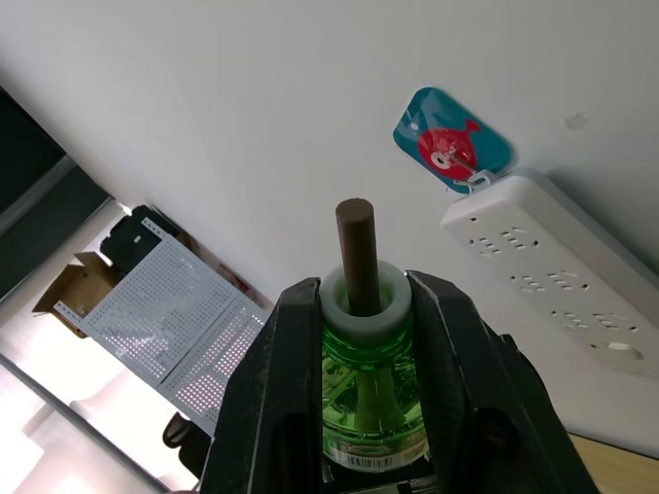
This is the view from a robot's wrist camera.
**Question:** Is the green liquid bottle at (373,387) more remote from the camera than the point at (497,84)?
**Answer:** no

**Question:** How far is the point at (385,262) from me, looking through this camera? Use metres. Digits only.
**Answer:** 0.096

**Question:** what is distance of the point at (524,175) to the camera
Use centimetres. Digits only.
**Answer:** 22.2

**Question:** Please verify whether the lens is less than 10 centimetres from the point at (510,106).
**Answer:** no

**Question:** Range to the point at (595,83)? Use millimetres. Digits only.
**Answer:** 180

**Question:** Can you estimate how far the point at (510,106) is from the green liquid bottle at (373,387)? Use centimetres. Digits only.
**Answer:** 18.6

